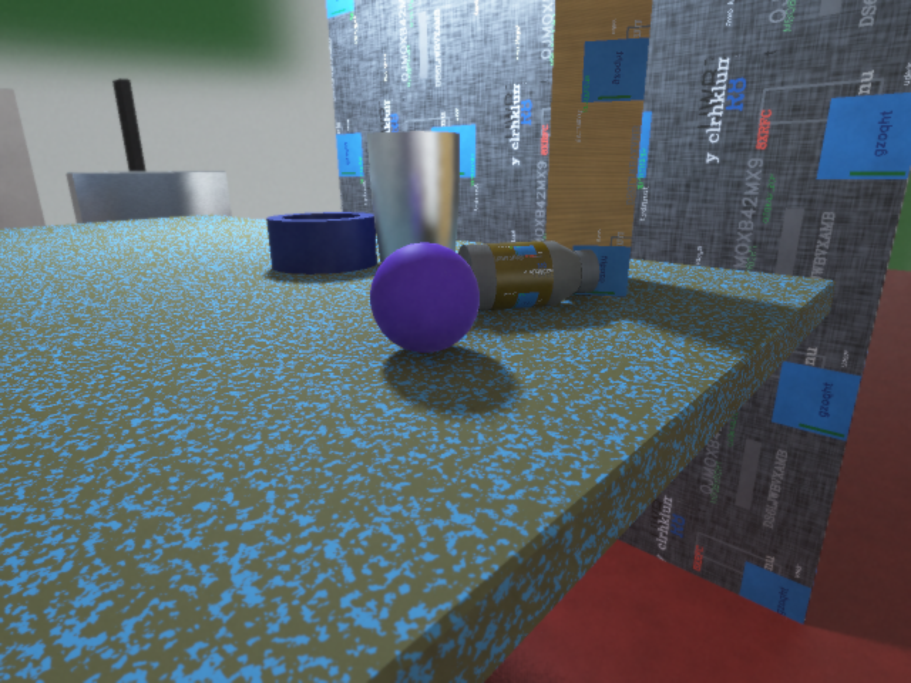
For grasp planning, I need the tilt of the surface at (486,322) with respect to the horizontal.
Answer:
0°.
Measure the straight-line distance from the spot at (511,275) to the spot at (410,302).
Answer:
4 inches.
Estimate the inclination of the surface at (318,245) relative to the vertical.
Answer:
0°.
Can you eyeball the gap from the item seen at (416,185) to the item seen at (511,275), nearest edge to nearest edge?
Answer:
3 inches.
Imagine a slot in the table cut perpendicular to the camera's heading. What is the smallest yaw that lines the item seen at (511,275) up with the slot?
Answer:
14°.
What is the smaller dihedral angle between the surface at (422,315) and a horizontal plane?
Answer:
86°.
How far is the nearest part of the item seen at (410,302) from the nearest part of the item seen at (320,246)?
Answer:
9 inches.
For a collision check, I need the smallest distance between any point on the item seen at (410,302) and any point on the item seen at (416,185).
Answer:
5 inches.
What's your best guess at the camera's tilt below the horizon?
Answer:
18°.
